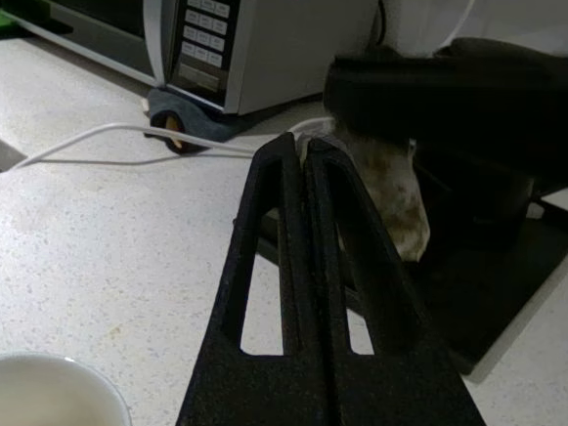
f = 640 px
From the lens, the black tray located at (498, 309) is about 21.9 in away.
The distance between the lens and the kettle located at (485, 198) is 25.3 in.
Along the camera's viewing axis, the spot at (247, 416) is 3.0 in out.
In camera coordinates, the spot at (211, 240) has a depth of 22.6 in.
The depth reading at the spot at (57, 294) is 18.6 in.
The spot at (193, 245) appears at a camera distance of 22.2 in.
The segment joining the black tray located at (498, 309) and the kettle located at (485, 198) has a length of 5.1 in.
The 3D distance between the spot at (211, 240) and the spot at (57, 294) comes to 5.9 in.
